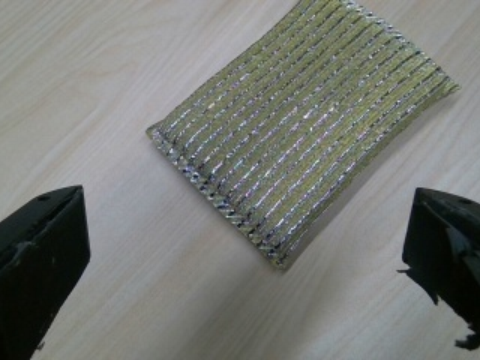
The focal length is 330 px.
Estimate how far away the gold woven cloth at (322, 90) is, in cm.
17.4
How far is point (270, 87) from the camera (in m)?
0.171
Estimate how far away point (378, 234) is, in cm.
15.4
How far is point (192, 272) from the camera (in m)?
0.157
